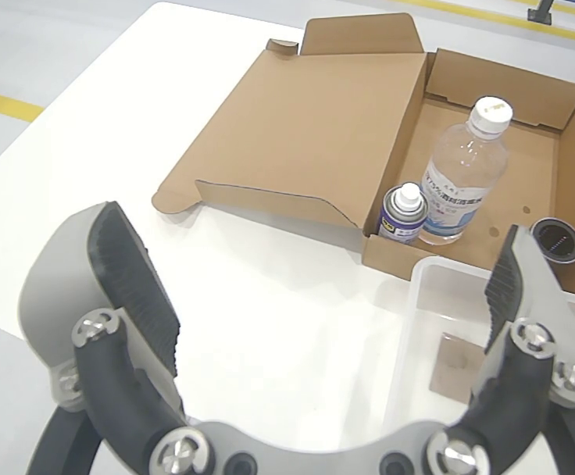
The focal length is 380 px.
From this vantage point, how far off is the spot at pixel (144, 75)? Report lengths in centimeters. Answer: about 59.8 centimeters
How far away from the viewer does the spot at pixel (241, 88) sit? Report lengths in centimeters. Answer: about 55.9 centimeters
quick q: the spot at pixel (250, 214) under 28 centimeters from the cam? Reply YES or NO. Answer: NO
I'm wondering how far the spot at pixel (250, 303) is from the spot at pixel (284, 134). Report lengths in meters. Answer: about 0.215 meters
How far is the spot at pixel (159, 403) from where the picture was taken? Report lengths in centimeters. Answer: about 7.8 centimeters
